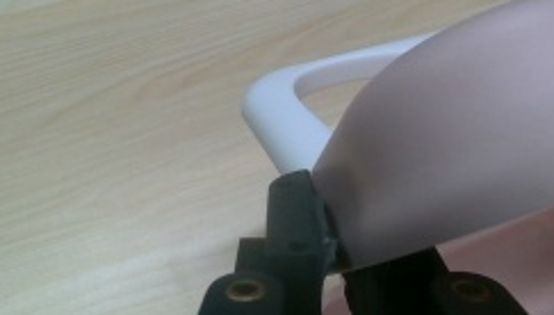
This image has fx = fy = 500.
From the lens, the surface at (92, 215) is about 32.6 cm away.
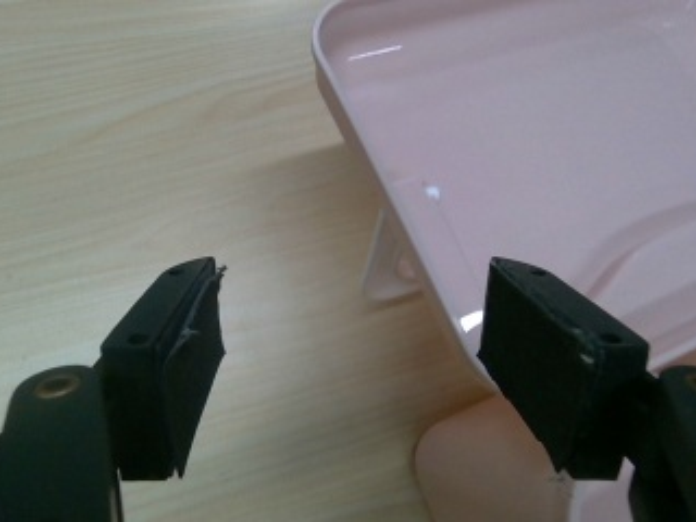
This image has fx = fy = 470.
From the lens, the surface at (281, 488) is about 22.3 cm away.
